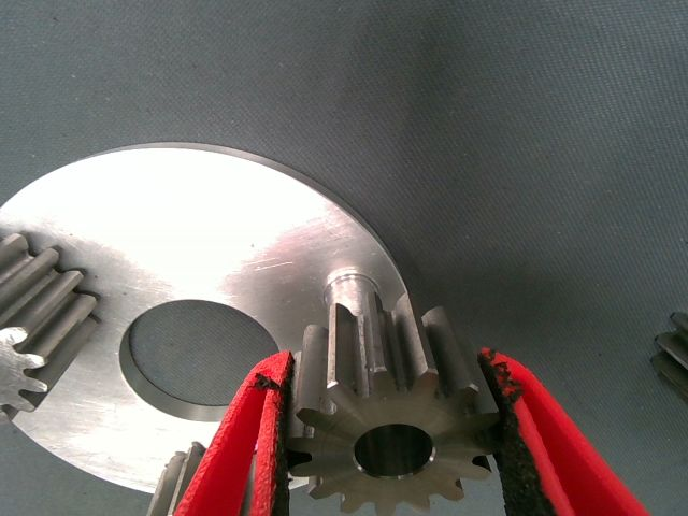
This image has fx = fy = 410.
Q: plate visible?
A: yep
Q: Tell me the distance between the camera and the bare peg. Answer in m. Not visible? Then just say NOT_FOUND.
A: 0.117
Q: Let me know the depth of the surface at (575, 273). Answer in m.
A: 0.136
